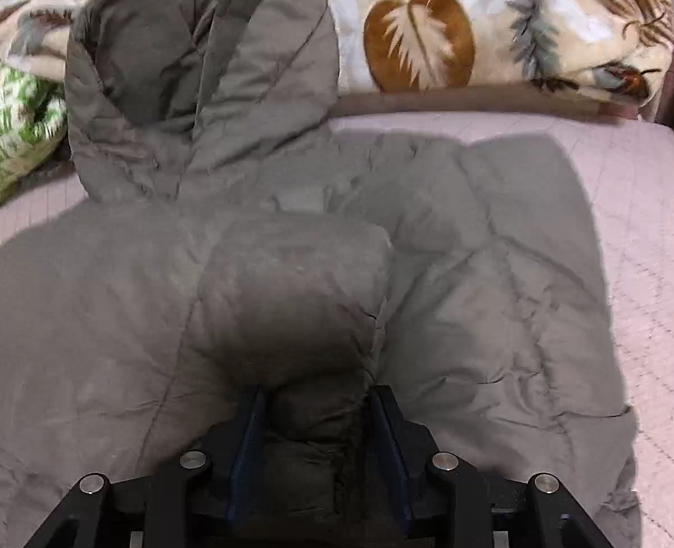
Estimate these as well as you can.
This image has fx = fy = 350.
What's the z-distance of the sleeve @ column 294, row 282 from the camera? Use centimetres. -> The sleeve @ column 294, row 282 sits about 11.9 cm away.
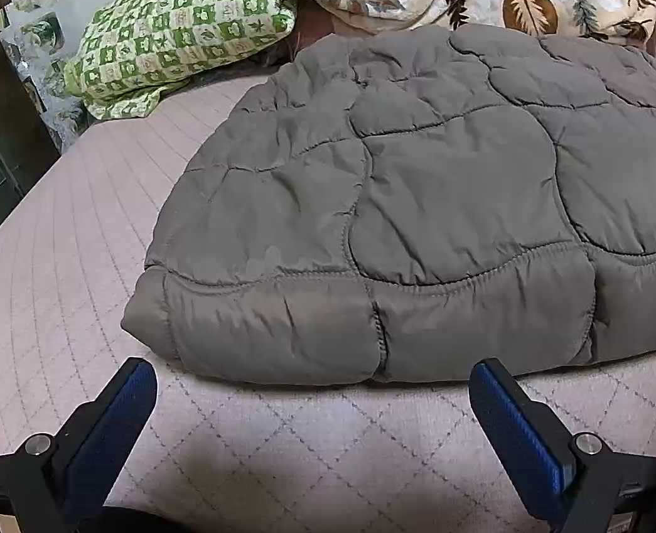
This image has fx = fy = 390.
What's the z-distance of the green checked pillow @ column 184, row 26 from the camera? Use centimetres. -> The green checked pillow @ column 184, row 26 sits about 56.5 cm away.
